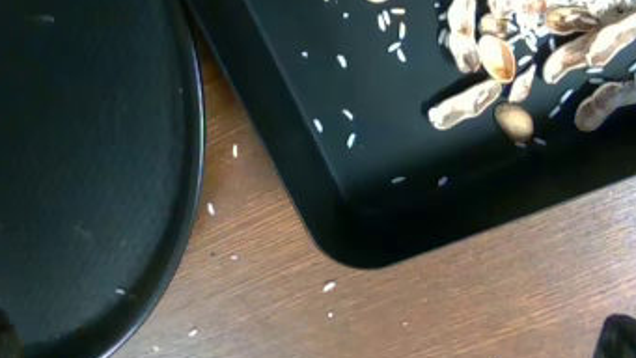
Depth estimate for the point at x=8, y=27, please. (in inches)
11.2

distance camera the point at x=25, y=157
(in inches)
12.2

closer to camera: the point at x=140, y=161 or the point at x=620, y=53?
point at x=620, y=53

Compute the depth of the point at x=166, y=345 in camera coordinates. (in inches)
13.5

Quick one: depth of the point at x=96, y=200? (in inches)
12.3

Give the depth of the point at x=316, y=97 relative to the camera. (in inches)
10.9

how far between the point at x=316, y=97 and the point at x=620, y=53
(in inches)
5.1

